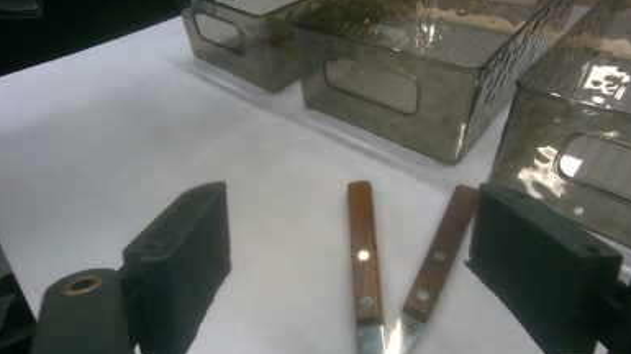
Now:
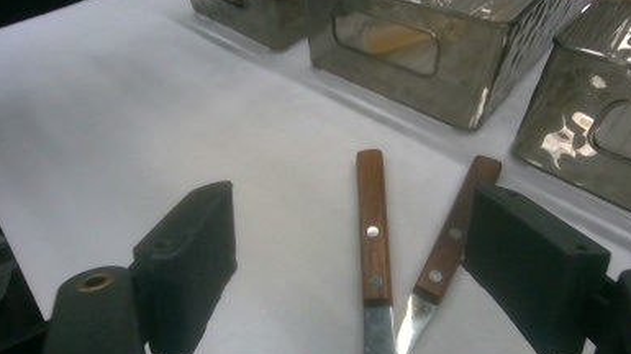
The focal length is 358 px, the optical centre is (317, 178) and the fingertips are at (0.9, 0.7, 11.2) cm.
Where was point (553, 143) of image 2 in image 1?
[525, 173]
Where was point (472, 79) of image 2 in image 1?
[450, 117]
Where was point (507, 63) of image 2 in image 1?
[480, 102]
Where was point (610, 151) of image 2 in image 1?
[576, 179]
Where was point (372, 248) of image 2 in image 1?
[364, 271]
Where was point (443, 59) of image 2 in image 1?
[423, 99]
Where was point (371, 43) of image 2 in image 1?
[358, 85]
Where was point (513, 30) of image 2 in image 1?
[483, 74]
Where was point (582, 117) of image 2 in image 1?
[547, 148]
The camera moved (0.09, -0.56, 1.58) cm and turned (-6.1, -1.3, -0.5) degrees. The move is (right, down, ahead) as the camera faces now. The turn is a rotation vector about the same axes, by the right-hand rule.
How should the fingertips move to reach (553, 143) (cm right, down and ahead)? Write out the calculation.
Same point in image 1: (525, 173)
Lens distortion: small, but the parallax is too slight for a reliable depth
Estimated depth: about 19.5 cm
Right of the camera = (x - centre x) * depth / focal length = (553 - 317) * 19.5 / 358 = 12.9 cm
Down from the camera = (y - centre y) * depth / focal length = (143 - 178) * 19.5 / 358 = -1.9 cm
From the fingertips = (right, down, depth) - fingertips = (12.9, -1.9, 19.5) - (0.9, 0.7, 11.2) = (12.0, -2.6, 8.3) cm
Is that point where the fingertips would close? no
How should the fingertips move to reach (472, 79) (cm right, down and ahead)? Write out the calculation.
Same point in image 1: (450, 117)
Lens distortion: small
With the camera's turn undone = (450, 117) rotated by (6.1, 1.3, 0.5) degrees = (463, 77)
Shift in x = 463 - 472 = -9 px, too small to triangulate
Estimated depth: about 21.0 cm
Right of the camera = (x - centre x) * depth / focal length = (472 - 317) * 21.0 / 358 = 9.1 cm
Down from the camera = (y - centre y) * depth / focal length = (79 - 178) * 21.0 / 358 = -5.8 cm
From the fingertips = (right, down, depth) - fingertips = (9.1, -5.8, 21.0) - (0.9, 0.7, 11.2) = (8.2, -6.5, 9.8) cm
Is that point where the fingertips would close? no
